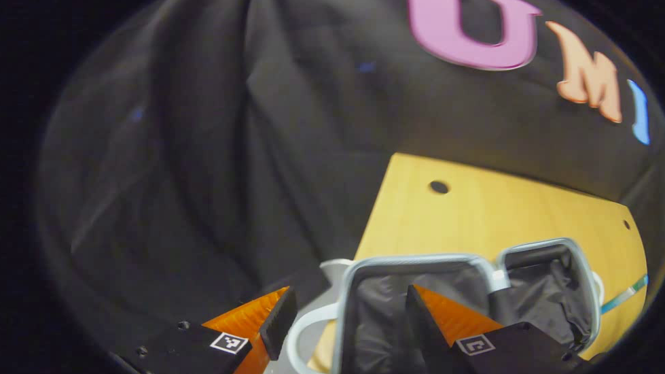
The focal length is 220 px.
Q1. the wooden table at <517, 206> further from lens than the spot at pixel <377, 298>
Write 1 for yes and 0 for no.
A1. 1

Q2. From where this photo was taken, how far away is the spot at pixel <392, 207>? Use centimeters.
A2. 46.2 cm

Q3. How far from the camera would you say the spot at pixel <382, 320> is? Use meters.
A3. 0.232 m

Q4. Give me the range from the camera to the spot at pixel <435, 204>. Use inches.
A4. 17.9 in

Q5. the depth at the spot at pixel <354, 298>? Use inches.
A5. 10.2 in

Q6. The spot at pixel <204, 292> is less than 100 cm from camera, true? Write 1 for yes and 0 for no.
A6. 1

